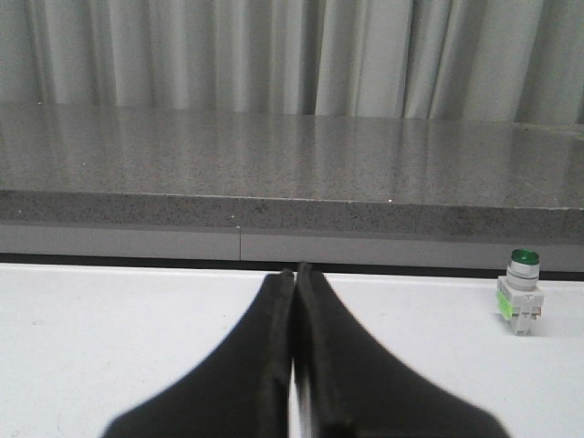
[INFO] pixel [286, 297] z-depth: 10.4 centimeters
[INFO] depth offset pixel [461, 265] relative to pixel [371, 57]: -50.6 centimeters
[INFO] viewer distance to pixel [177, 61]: 105.6 centimeters
